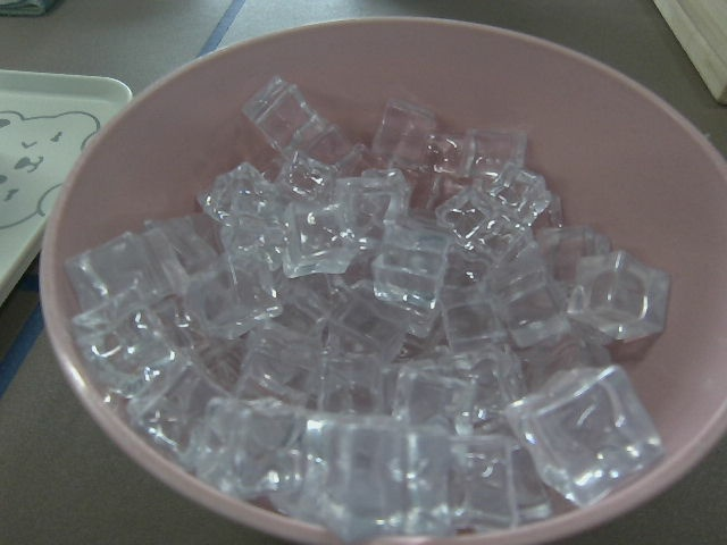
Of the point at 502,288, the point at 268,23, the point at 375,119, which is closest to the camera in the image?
the point at 502,288

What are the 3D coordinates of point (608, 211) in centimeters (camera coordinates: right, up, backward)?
(9.4, 2.5, -20.4)

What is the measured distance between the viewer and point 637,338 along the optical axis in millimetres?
178

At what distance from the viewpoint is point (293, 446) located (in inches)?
4.60

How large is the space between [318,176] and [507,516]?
0.475 feet

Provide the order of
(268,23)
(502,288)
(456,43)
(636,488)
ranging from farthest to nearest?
(268,23) > (456,43) > (502,288) > (636,488)

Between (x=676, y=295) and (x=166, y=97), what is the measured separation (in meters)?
0.189

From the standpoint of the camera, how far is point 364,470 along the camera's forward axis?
0.109 m

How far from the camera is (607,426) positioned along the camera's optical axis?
122 millimetres

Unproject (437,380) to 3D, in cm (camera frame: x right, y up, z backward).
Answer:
(1.9, -2.8, -13.9)

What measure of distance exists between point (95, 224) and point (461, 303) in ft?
0.416

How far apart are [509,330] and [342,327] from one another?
6.1cm

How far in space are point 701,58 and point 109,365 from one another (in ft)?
1.368

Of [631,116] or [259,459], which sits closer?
[259,459]

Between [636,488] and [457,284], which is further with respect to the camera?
[457,284]

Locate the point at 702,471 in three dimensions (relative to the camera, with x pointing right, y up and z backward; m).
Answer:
(0.128, -0.074, -0.199)

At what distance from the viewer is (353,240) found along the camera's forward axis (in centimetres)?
19.8

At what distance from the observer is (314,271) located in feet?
0.644

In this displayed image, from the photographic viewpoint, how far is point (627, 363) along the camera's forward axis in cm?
17.8

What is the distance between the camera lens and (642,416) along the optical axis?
0.122 meters

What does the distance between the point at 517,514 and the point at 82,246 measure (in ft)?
0.447

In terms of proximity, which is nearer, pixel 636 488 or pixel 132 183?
pixel 636 488

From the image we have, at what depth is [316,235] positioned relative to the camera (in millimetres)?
195
